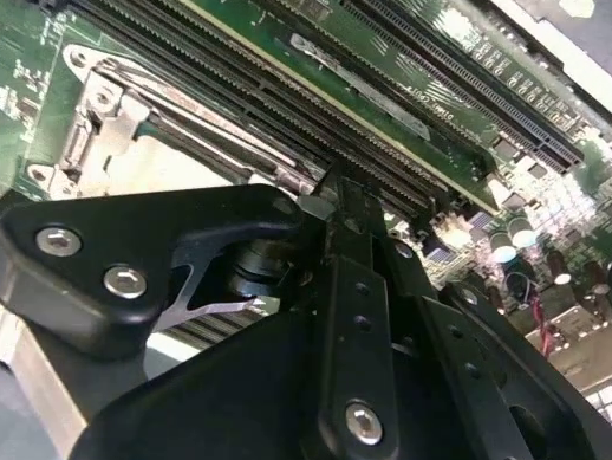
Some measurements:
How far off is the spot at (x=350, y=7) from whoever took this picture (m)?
About 0.124 m
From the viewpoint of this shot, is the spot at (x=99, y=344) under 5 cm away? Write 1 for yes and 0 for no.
0
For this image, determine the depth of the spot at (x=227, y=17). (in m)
About 0.129 m
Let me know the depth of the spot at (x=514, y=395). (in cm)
About 10.0 cm
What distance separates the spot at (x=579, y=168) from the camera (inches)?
About 6.1 in
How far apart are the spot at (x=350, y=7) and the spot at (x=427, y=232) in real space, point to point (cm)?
About 8.1 cm
